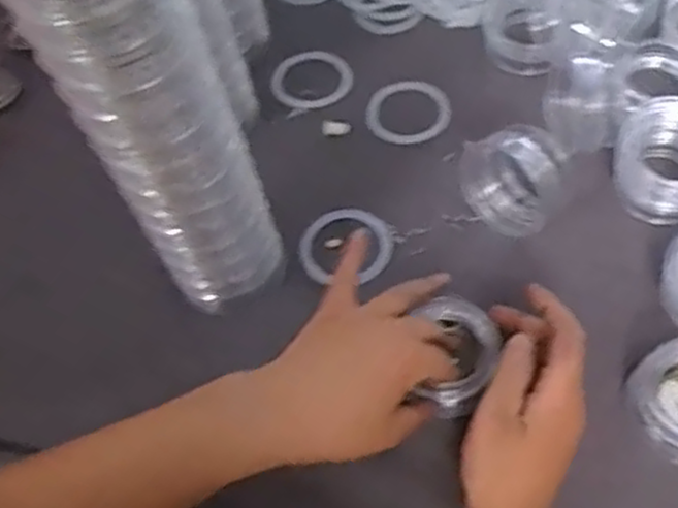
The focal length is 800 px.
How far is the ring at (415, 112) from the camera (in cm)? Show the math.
Opposite edges: (365, 113), (452, 113)
Real size ~ 6.4 cm
Size in pixels = 452 - 365 = 87 px
Distance = focal length * real size / size in pixels = 800 * 6.4 / 87 = 58.9 cm
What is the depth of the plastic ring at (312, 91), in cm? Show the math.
Opposite edges: (269, 81), (353, 81)
Real size ~ 6.4 cm
Size in pixels = 353 - 269 = 84 px
Distance = focal length * real size / size in pixels = 800 * 6.4 / 84 = 61.0 cm
